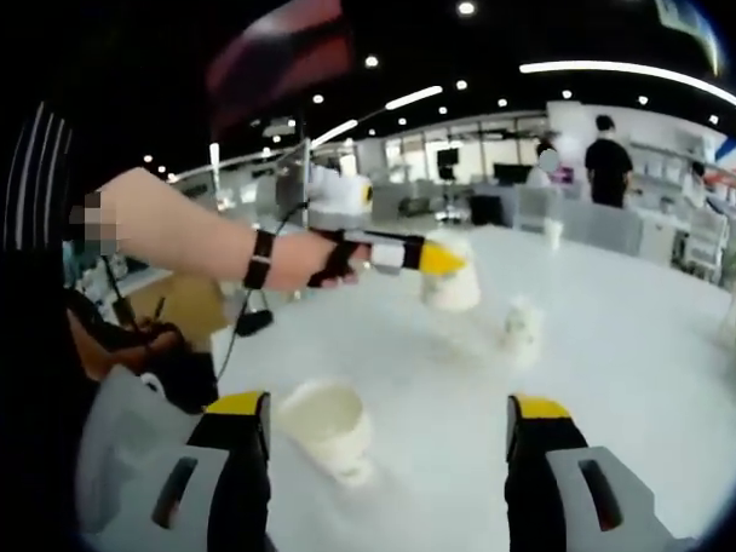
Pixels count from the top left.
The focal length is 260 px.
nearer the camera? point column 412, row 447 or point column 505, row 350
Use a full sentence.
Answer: Point column 412, row 447 and point column 505, row 350 differ in depth, and the closer of them is point column 412, row 447.
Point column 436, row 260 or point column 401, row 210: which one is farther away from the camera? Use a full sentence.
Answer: Of point column 436, row 260 and point column 401, row 210, the one sitting further away is point column 401, row 210.
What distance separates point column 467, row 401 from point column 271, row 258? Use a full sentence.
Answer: The Euclidean distance from point column 467, row 401 to point column 271, row 258 measures 29.4 cm.
